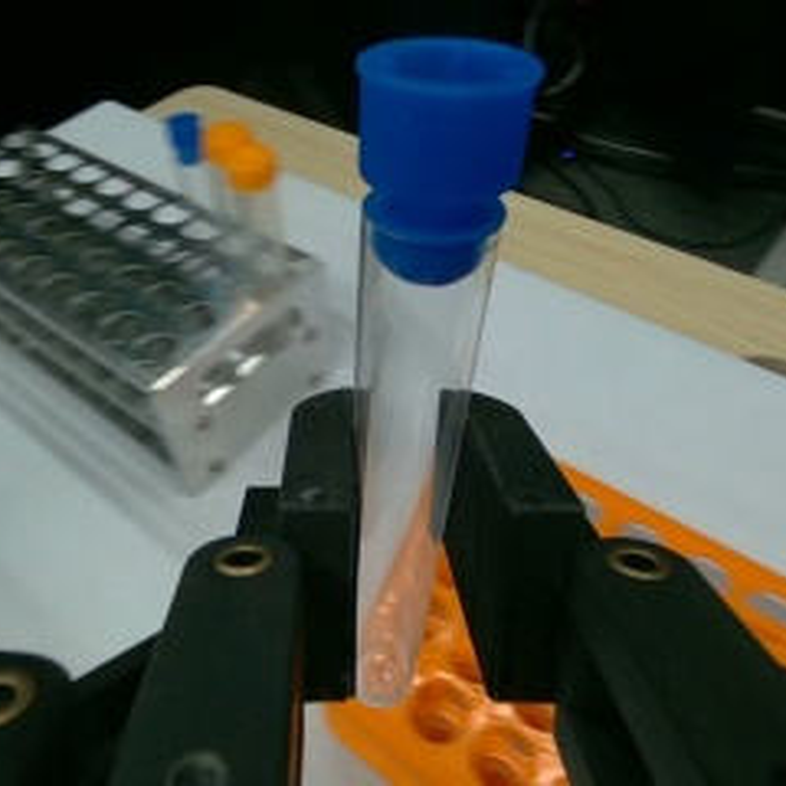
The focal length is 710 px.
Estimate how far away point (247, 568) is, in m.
0.068
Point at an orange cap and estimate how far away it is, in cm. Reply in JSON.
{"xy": [247, 165], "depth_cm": 28.2}
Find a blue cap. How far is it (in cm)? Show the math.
Location: (460, 171)
Edges: (358, 160), (522, 160)
Apparent size = 522 - 358 = 164 px
Actual size ≈ 1.3 cm
Distance from the camera = focal length · actual size / apparent size = 710 · 1.3 / 164 = 5.6 cm
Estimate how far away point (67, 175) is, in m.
0.389
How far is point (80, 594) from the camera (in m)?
0.303
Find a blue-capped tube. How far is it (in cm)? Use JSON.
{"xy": [417, 162], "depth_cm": 5.6}
